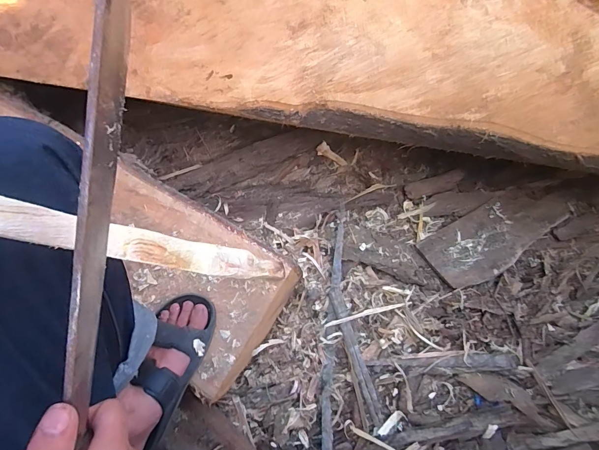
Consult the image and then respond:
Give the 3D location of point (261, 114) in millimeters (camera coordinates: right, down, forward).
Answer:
(-74, -215, 700)

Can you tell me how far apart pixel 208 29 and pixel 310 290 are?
0.561 meters

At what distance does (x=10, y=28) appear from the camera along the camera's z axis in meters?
0.705

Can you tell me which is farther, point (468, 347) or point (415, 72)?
point (468, 347)

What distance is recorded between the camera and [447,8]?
2.019 feet

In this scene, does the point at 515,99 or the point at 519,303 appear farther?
the point at 519,303

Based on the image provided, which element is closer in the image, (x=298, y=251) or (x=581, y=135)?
(x=581, y=135)

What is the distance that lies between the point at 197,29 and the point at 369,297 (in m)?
0.640

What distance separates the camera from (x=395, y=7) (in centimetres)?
62.3

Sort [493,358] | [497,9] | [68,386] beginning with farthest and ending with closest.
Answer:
[493,358], [497,9], [68,386]

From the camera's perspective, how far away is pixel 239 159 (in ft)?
3.000

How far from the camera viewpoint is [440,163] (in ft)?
3.017

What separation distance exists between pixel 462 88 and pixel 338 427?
0.690 metres

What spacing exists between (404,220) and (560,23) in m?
0.462

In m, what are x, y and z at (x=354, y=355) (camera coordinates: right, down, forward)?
(0.116, 0.275, 0.755)

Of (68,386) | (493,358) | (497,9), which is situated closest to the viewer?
(68,386)

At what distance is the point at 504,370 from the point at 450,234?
0.970 feet

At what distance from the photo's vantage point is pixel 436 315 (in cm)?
76.0

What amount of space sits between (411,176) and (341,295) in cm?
36.9

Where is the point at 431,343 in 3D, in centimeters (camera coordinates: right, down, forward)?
(27.4, 24.6, 74.3)

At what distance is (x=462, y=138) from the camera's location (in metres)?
0.677

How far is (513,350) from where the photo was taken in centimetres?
70.4

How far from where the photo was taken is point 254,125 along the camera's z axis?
1.011 m
